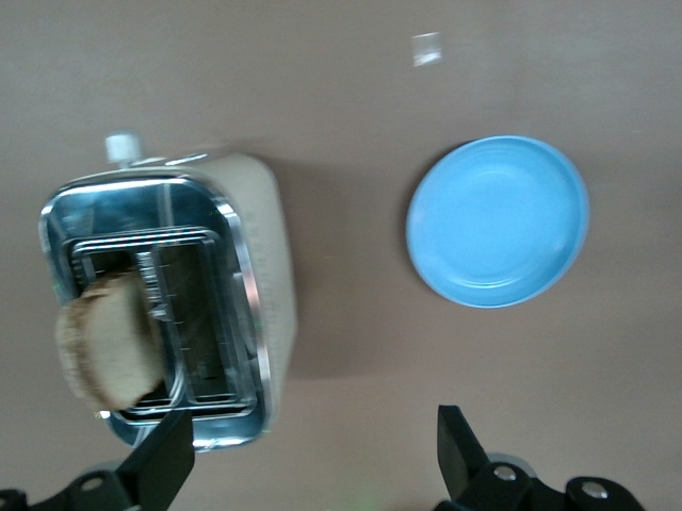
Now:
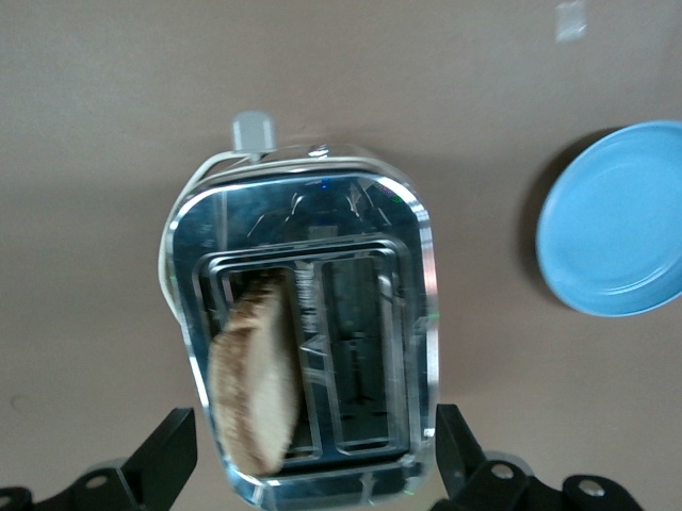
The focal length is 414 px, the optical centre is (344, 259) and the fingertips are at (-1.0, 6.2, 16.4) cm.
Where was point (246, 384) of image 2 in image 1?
[85, 335]
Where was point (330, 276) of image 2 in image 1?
[170, 257]
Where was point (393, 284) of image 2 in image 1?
[216, 265]
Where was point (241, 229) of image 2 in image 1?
[92, 220]
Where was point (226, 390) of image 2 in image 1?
[68, 339]
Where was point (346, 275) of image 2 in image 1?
[184, 257]
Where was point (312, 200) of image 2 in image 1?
[143, 199]
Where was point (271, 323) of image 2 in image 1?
[124, 293]
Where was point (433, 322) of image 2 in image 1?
[252, 297]
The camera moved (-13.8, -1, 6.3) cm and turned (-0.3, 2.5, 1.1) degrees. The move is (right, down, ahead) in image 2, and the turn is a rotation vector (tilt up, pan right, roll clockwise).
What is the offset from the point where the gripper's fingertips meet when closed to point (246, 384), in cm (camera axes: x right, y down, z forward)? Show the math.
Match in image 1: (85, 335)
Lens distortion: small
Corrected for the turn = (85, 335) rotated by (0.3, -2.5, -1.1) degrees = (61, 340)
Disparity in x = 61 - 246 = -185 px
Pixels from centre = 61 - 344 = -283 px
Depth = (focal length * move right - pixels from centre * move ahead) / disparity = (414 * (-13.8) - (-283) * 6.3) / (-185) = (-5713.2 - (-1782.9)) / (-185) = -3930.3 / (-185) = 21.2 cm
Right of the camera = (x - centre x) * depth / focal length = (246 - 344) * 21.2 / 414 = -5.0 cm
Down from the camera = (y - centre y) * depth / focal length = (384 - 259) * 21.2 / 414 = 6.4 cm
Offset = (right, down, depth) - fingertips = (-5.0, 6.4, 21.2) - (-1.0, 6.2, 16.4) = (-4.0, 0.2, 4.8) cm
If I closed now, would that point be between the fingertips? no
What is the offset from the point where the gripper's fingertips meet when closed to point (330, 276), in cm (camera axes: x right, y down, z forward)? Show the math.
Match in image 1: (170, 257)
Lens distortion: small
Corrected for the turn = (170, 257) rotated by (0.3, -2.5, -1.1) degrees = (148, 258)
Disparity in x = 148 - 330 = -182 px
Pixels from centre = 148 - 344 = -196 px
Depth = (focal length * move right - pixels from centre * move ahead) / disparity = (414 * (-13.8) - (-196) * 6.3) / (-182) = (-5713.2 - (-1234.8)) / (-182) = -4478.4 / (-182) = 24.6 cm
Right of the camera = (x - centre x) * depth / focal length = (330 - 344) * 24.6 / 414 = -0.8 cm
Down from the camera = (y - centre y) * depth / focal length = (276 - 259) * 24.6 / 414 = 1.0 cm
Offset = (right, down, depth) - fingertips = (-0.8, 1.0, 24.6) - (-1.0, 6.2, 16.4) = (0.2, -5.2, 8.2) cm
If I closed now, would that point be between the fingertips? no
